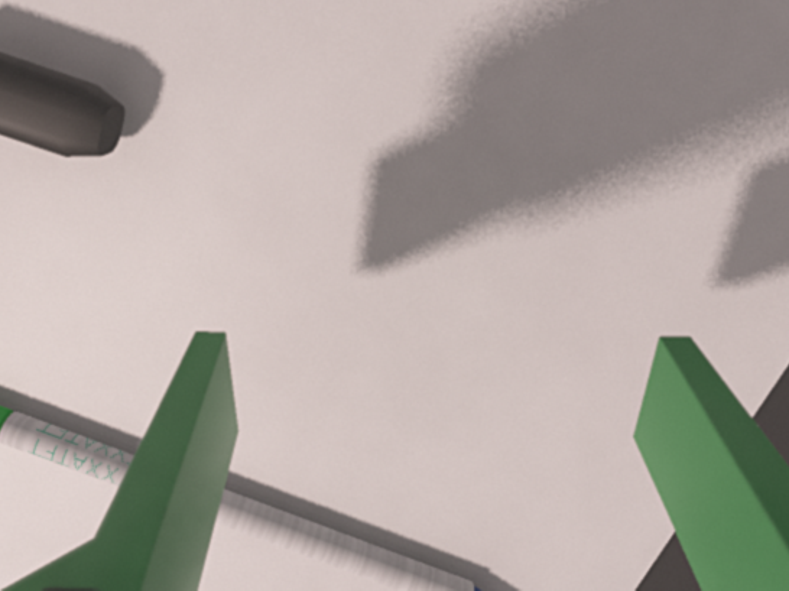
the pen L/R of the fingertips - left
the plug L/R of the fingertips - left
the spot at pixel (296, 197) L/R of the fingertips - left
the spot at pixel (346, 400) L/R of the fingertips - left
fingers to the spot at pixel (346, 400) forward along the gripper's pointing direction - 3 cm
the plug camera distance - 12 cm
